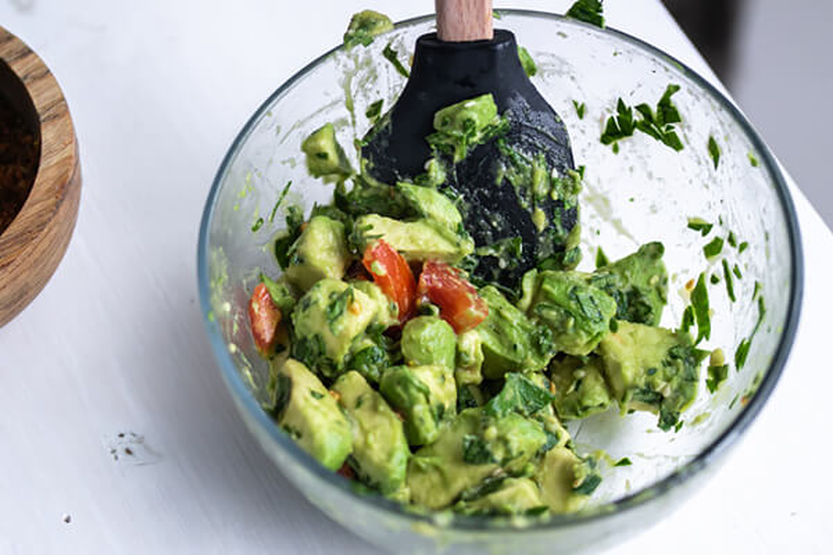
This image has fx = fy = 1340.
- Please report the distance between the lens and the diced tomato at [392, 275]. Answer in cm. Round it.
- 42 cm
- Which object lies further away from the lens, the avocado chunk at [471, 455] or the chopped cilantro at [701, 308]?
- the chopped cilantro
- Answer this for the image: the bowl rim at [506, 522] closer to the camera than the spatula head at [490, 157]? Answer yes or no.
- yes
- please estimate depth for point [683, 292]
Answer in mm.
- 454 mm
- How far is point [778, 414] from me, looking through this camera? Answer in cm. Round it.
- 45 cm
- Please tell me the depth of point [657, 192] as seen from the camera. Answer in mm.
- 463 mm
